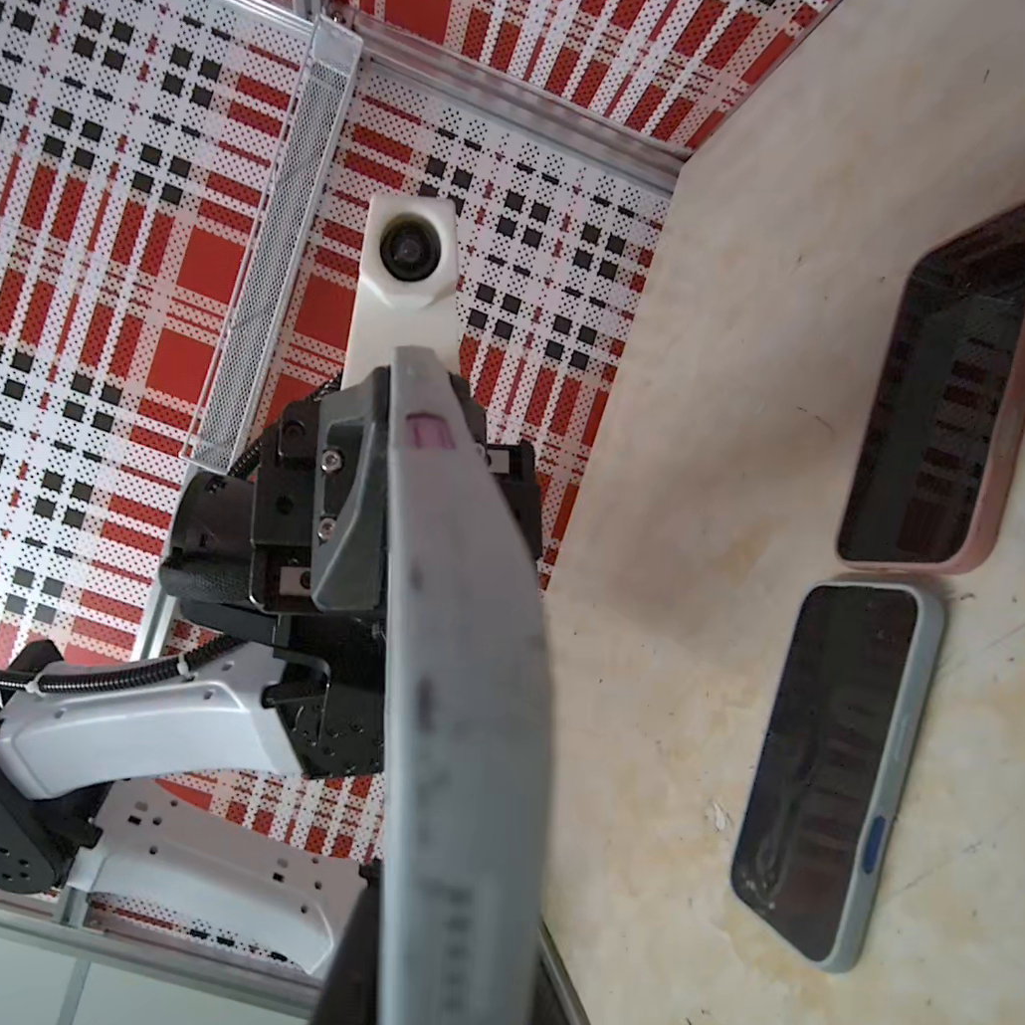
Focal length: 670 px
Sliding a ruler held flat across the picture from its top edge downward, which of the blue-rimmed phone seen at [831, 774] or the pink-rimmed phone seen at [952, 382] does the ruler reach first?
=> the pink-rimmed phone
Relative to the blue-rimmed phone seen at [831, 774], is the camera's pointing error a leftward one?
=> yes
